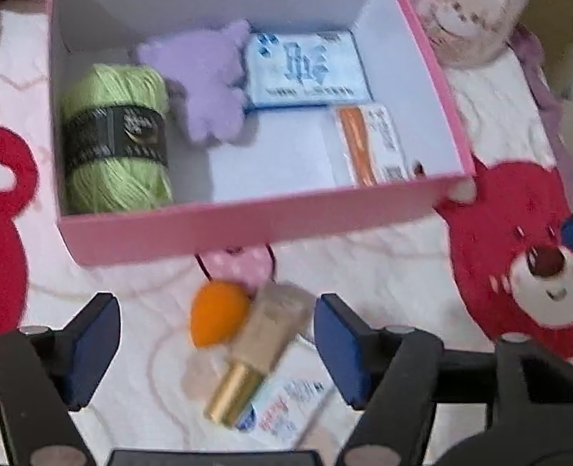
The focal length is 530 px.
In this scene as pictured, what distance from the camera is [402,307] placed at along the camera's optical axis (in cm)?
43.2

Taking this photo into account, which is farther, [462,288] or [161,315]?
[462,288]

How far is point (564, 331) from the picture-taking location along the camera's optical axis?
1.497 ft

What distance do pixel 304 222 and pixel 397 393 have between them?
0.986ft

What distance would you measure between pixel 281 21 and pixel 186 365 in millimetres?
309

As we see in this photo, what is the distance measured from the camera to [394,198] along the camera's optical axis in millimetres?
373

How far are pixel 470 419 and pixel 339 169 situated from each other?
0.237 metres

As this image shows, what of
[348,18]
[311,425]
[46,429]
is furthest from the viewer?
[348,18]

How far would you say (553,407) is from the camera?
0.071 meters

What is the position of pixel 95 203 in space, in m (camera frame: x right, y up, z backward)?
(-0.126, 0.018, -0.339)

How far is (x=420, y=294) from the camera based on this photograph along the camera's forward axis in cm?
43.9

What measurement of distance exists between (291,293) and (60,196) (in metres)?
0.178

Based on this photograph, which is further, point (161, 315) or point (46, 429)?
point (161, 315)

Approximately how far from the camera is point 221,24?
1.465ft

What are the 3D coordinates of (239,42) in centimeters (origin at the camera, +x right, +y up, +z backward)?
(-3.8, 16.4, -44.3)

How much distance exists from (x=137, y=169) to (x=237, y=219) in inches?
2.97

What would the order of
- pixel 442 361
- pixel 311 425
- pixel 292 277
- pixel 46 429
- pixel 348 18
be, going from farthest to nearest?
pixel 348 18 > pixel 292 277 > pixel 311 425 > pixel 442 361 > pixel 46 429

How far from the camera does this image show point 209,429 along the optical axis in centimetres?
36.2

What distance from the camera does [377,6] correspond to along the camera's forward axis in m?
0.452

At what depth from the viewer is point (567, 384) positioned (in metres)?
0.082

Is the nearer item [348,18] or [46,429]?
[46,429]

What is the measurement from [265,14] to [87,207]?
9.38 inches

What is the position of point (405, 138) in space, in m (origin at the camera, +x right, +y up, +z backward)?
(0.104, 0.080, -0.454)
